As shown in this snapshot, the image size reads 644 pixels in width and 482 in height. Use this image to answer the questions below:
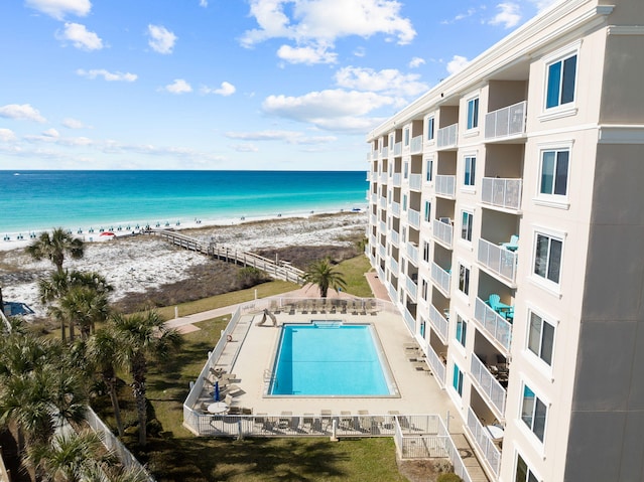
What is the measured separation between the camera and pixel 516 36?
529 inches

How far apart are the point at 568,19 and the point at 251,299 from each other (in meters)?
34.5

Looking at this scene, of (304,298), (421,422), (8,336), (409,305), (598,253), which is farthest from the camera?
(304,298)

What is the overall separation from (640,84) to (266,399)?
20.4m

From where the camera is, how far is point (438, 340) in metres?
25.6

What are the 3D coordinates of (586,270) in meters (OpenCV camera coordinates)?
(6.19, 0.68, 10.29)

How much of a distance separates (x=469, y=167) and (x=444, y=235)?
3972 millimetres

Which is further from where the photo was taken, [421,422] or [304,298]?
[304,298]

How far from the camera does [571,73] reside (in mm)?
10984

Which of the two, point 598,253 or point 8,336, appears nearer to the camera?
point 598,253

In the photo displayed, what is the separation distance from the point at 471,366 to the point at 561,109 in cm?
1045

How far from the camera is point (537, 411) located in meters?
12.6

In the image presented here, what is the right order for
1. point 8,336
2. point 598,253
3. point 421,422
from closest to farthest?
point 598,253
point 8,336
point 421,422

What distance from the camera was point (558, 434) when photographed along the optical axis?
11352 mm

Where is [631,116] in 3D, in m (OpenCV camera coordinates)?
(6.90, -2.79, 9.80)

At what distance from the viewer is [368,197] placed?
50.9 m

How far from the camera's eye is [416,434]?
65.0ft

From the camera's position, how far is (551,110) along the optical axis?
11.7m

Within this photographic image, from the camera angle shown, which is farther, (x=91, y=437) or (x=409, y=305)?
(x=409, y=305)

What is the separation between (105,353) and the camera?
16292mm

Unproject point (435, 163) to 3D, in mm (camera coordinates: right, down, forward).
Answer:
(6014, -4097, 23195)

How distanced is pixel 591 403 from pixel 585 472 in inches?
74.6

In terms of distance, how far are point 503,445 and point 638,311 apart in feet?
21.9
